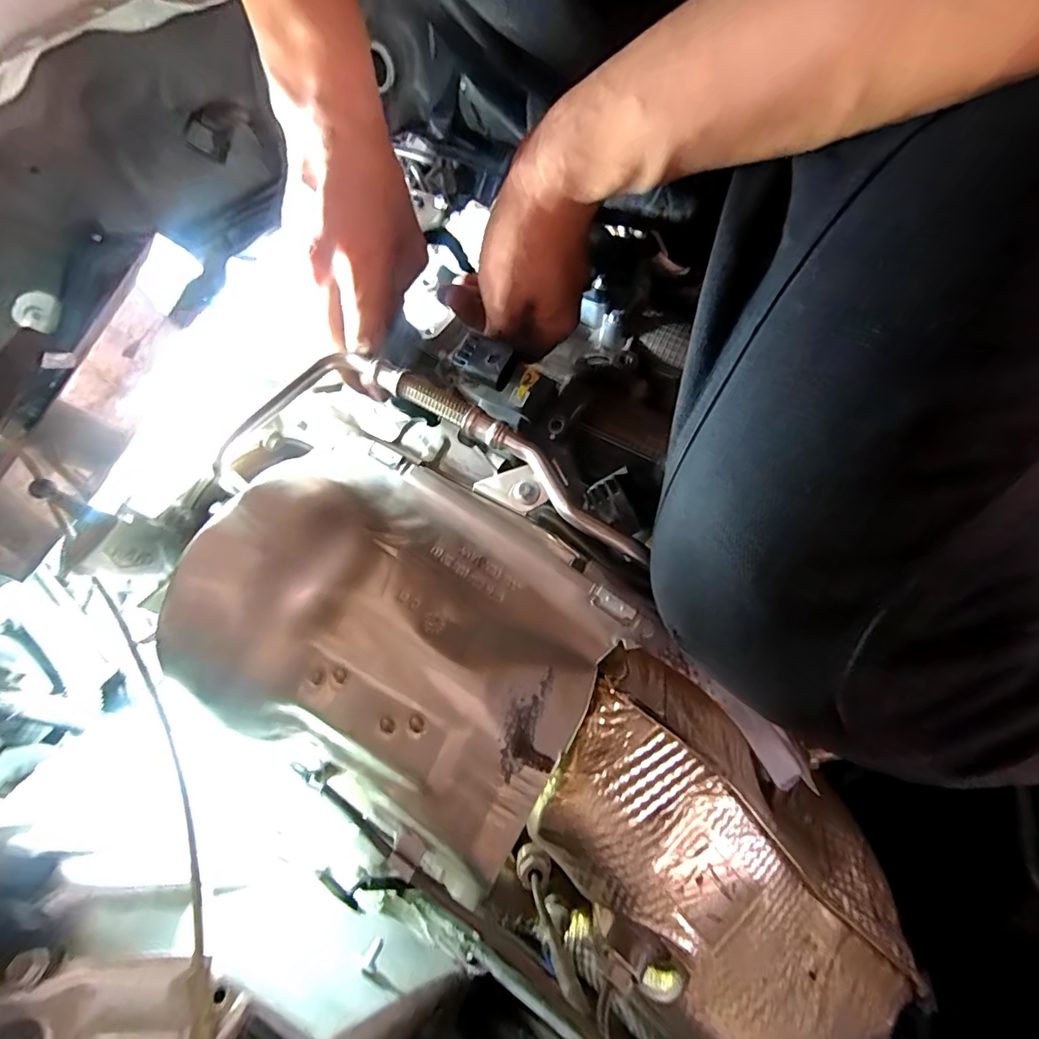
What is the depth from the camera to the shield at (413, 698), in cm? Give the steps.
Edges: (199, 531), (548, 780)
Physical size across the line of sight ≈ 21.1 cm
Size in pixels = √((548 - 199)² + (780 - 531)²) = 429 px
Focal length ≈ 500 px
Depth = focal length × physical size / size in pixels = 500 × 21.1 / 429 = 24.6 cm
